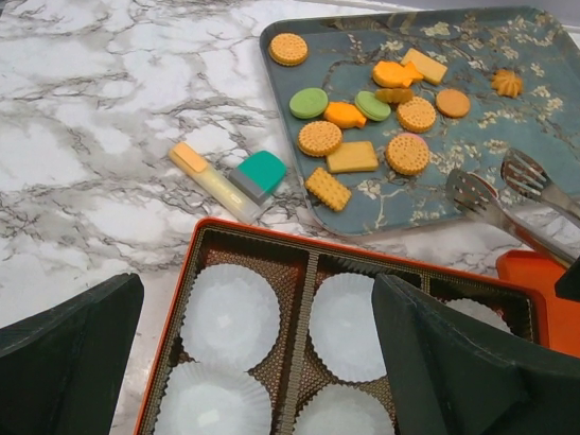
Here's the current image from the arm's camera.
Splitting the image down the middle, would the left piece hold less or more of the round orange cookie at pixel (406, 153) than the right piece? less
In a mirrored copy of this image, which would be further right, the paper cup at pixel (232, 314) or the round orange cookie? the paper cup
Cropping away the lower part of the picture bit by bit, which of the round orange cookie or the paper cup is the last to remain? the round orange cookie
To crop the round orange cookie out of the photo while keeping the paper cup, which edge should you trim from: bottom or top? top
